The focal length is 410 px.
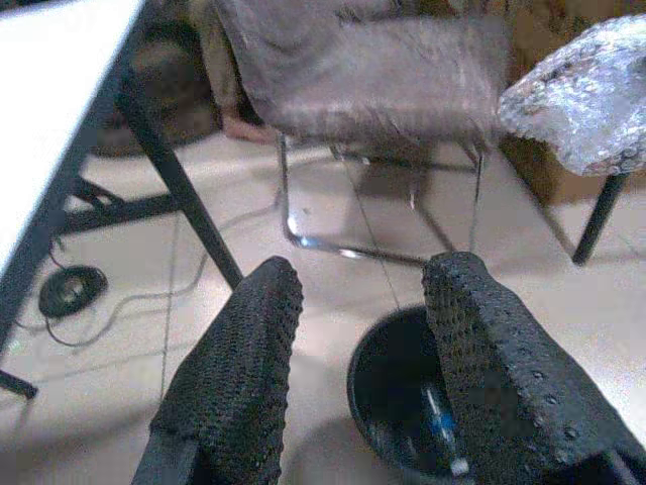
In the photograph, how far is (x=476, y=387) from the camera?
71mm

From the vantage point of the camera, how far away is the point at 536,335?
6.4cm

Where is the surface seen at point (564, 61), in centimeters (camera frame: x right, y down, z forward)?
(15.1, -11.3, 25.4)

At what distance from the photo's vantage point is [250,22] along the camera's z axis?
706 millimetres

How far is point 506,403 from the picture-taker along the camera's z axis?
0.198 feet

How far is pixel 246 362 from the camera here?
64 millimetres

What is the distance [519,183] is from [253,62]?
747mm

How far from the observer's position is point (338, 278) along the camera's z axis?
985 millimetres

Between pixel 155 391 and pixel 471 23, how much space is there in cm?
102.2

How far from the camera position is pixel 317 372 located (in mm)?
849

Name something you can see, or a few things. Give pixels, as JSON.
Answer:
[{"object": "bin", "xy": [403, 405]}]

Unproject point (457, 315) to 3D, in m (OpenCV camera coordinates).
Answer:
(0.026, 0.014, 0.079)

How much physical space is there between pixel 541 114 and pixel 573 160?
36 millimetres

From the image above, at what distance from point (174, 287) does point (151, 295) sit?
0.058m

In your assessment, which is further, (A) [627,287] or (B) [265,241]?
(B) [265,241]

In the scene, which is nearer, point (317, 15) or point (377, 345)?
point (377, 345)

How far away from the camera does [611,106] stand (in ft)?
0.807

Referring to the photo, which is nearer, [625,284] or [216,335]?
[216,335]
